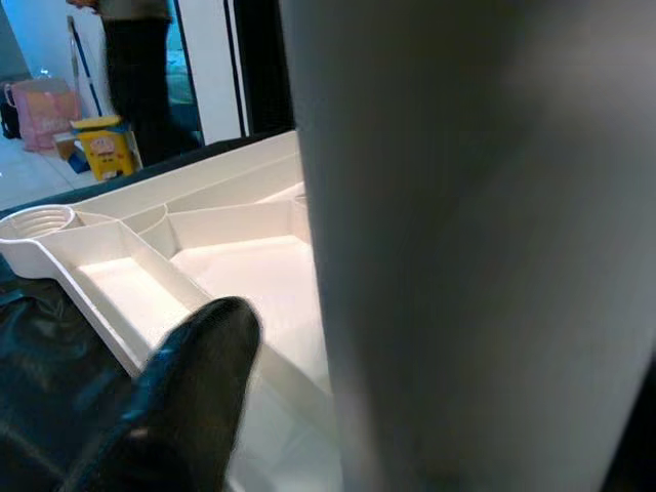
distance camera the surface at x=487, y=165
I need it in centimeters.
4.5
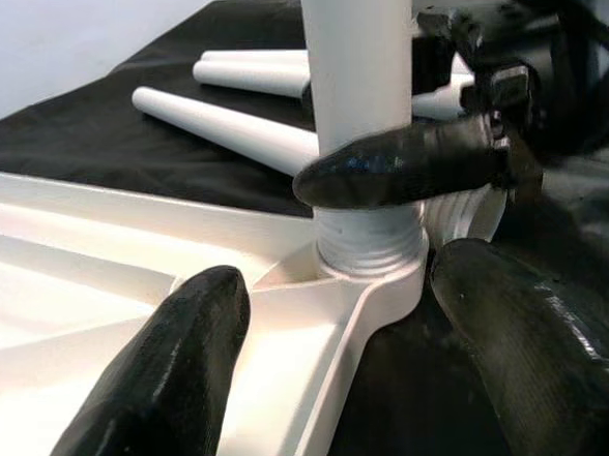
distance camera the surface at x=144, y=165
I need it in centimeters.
35.2
